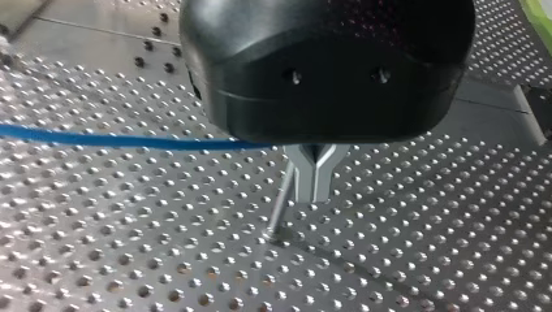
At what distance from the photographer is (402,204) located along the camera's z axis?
35.1 cm

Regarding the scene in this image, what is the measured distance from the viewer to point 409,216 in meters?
0.344

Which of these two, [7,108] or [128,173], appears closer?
[128,173]

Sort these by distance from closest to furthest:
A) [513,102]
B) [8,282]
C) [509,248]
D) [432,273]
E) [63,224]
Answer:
1. [8,282]
2. [63,224]
3. [432,273]
4. [509,248]
5. [513,102]

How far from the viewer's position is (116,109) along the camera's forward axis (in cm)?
36.3

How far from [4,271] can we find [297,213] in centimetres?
20.6

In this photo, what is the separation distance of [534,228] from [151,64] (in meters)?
0.400

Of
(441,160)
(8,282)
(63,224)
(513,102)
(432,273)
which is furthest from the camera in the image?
(513,102)

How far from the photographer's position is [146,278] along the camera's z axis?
26.7cm

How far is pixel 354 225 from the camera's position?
0.325 meters

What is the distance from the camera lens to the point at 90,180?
30.9cm

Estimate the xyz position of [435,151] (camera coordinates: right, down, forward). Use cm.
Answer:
(15.7, -1.4, 40.0)

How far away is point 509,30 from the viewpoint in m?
0.606

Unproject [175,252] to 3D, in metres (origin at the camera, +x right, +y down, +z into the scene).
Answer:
(-0.075, 0.063, 0.285)

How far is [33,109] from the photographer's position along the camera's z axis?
34.6cm

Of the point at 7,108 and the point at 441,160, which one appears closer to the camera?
the point at 7,108

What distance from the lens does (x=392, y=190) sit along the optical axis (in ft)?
1.170

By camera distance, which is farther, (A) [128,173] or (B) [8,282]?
(A) [128,173]

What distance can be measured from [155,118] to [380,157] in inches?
8.47

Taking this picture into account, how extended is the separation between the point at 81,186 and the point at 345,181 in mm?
217

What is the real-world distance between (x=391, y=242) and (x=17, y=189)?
0.289 metres

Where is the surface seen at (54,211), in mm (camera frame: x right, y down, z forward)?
(-163, 34, 287)

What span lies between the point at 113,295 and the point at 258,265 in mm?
98
